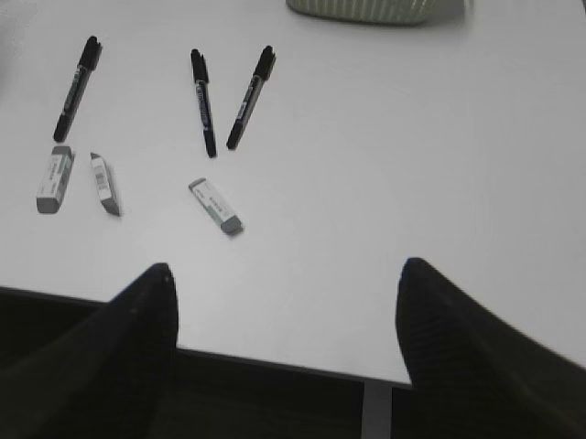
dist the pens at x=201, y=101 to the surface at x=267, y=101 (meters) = 0.064
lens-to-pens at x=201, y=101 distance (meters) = 0.430
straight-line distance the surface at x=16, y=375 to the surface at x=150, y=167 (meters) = 0.345
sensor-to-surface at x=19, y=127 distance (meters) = 0.422
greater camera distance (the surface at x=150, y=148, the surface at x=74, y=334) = surface at x=150, y=148
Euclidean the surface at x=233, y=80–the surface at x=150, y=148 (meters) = 0.112
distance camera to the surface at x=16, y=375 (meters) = 0.070
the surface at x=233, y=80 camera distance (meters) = 0.457
